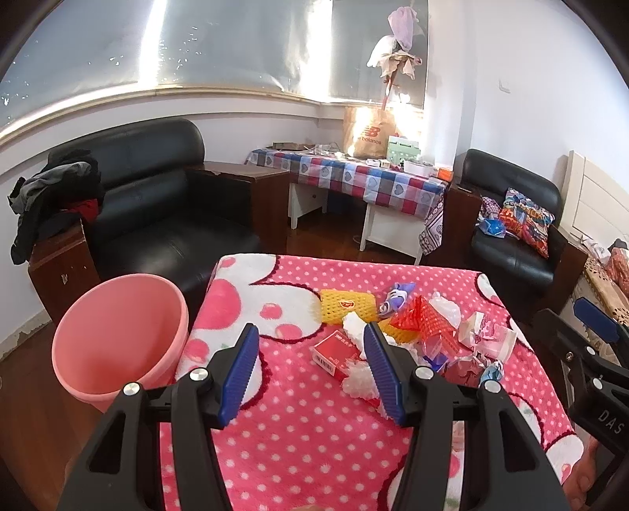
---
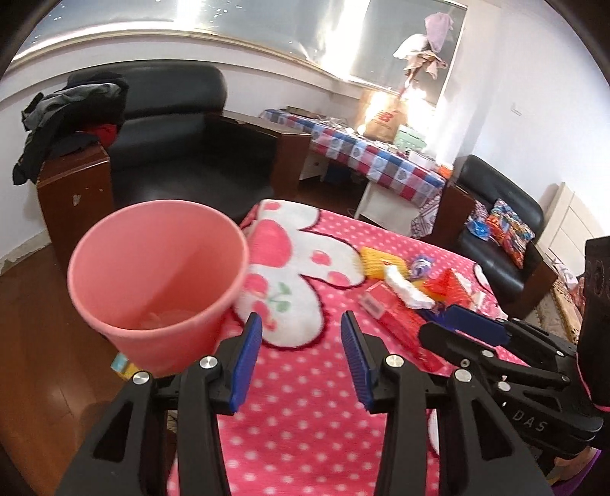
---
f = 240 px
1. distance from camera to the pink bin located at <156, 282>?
345 mm
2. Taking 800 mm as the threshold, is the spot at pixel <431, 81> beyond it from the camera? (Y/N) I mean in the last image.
Y
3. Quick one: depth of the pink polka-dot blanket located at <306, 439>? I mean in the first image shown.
184 mm
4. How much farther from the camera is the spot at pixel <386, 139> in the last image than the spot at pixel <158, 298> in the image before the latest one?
1126 mm
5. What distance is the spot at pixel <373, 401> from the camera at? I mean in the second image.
63 mm
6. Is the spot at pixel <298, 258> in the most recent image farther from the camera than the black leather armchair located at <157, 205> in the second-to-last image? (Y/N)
N
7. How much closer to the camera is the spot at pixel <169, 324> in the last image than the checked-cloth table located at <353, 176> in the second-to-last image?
933 mm
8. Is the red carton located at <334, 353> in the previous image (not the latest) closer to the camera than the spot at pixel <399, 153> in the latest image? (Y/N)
Y
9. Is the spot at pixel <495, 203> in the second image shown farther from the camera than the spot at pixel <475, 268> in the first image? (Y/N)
Y
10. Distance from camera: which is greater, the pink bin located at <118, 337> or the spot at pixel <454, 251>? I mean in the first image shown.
the spot at pixel <454, 251>
